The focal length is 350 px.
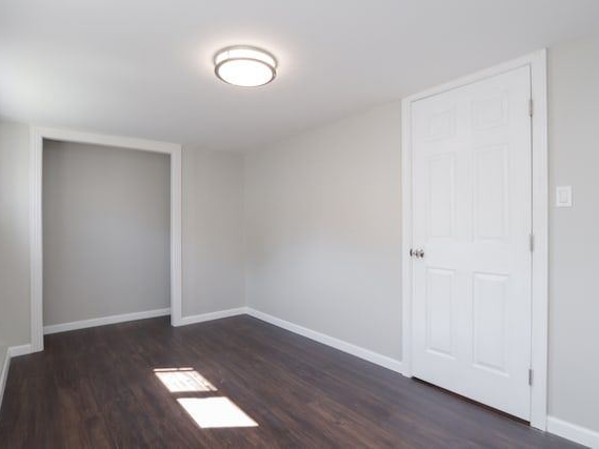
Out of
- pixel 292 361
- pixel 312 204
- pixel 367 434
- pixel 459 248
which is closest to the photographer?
pixel 367 434

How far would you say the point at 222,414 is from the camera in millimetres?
2339

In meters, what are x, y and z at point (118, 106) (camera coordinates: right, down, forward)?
(-1.58, -1.03, 3.08)

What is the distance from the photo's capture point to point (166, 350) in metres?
3.56

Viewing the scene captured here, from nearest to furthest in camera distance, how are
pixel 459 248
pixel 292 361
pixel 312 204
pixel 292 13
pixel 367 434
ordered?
1. pixel 292 13
2. pixel 367 434
3. pixel 459 248
4. pixel 292 361
5. pixel 312 204

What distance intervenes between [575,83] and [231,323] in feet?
13.5

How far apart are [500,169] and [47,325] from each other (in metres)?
4.95

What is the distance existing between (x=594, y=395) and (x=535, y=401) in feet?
1.03

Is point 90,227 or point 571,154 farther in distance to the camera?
point 90,227

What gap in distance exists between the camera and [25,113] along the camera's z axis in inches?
127

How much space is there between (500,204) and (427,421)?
1.49 meters

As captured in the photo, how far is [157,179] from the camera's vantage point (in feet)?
16.1

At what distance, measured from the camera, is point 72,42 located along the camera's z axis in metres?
2.03

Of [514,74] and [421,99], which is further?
[421,99]

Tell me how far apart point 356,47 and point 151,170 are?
3.67 m

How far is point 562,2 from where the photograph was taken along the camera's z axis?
165 cm

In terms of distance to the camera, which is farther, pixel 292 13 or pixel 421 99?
pixel 421 99

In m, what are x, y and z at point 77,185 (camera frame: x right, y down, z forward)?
(-2.74, -0.48, 4.36)

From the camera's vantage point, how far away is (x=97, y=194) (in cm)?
449

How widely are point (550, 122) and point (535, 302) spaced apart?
111cm

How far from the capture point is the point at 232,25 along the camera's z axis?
1868 mm

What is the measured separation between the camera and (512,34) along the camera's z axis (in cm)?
193

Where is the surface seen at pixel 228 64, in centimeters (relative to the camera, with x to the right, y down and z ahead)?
(-44, -99, 217)
